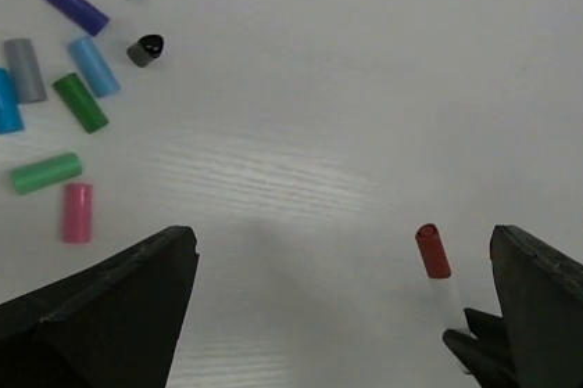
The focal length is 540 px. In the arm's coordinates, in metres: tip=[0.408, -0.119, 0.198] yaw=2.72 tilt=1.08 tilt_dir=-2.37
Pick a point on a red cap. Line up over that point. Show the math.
Red cap: at (432, 251)
Going straight down, the gripper lands at: (166, 223)
Offset right in the image ≈ 0.102 m
Offset up in the image ≈ -0.015 m
Image right, in the arm's axes = (cos(yaw), sin(yaw)) = (cos(2.72), sin(2.72)) = (-0.912, 0.409)
Image up, in the arm's axes = (-sin(yaw), cos(yaw)) = (-0.409, -0.912)
Move = offset right * image right + offset up * image up = 0.102 * (-0.912, 0.409) + (-0.015) * (-0.409, -0.912) = (-0.087, 0.055) m
Target = tip + move = (0.408, -0.119) + (-0.087, 0.055) = (0.321, -0.064) m
Distance to move = sqrt((-0.087)^2 + 0.055^2) = 0.103 m
Already lined up (within 0.02 m)? 0.103 >= 0.02, so no
